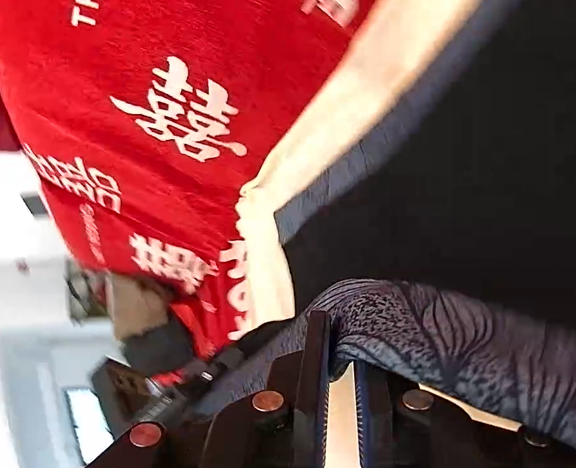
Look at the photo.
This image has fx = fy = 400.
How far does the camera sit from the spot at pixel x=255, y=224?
The camera is 24.0 in from the spot at pixel x=255, y=224.
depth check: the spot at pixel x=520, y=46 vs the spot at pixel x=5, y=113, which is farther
The spot at pixel x=5, y=113 is deeper.
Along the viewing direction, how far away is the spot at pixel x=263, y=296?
About 23.2 in from the camera.
